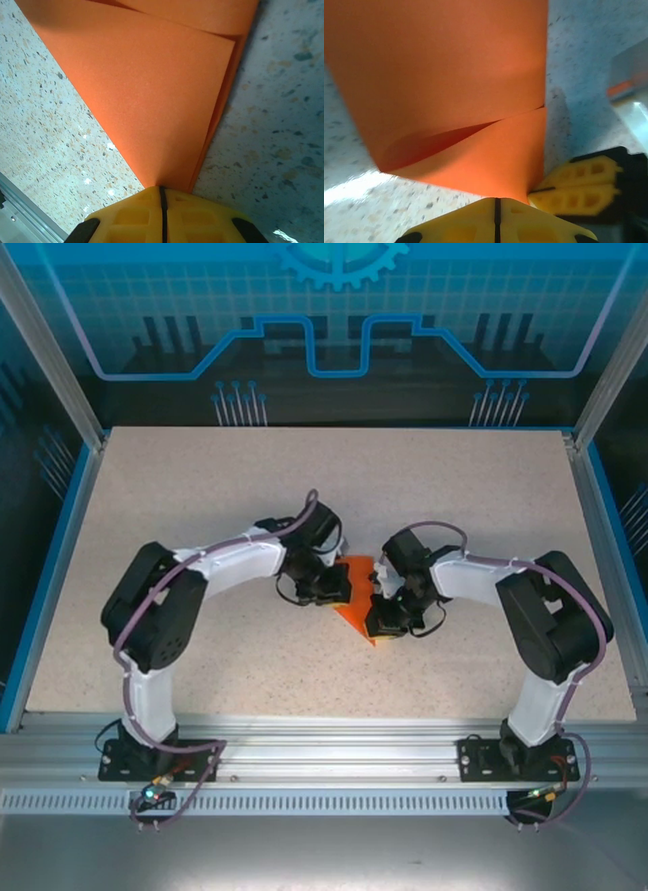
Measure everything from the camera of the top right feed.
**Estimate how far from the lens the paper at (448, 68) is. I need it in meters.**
approximately 0.100 m

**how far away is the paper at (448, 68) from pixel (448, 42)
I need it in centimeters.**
approximately 1.1 cm

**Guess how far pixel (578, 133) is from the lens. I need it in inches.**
approximately 6.5 in

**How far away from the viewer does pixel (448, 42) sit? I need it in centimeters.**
approximately 9.7 cm

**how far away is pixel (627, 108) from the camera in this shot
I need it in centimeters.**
approximately 7.3 cm

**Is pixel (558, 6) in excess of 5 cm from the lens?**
yes

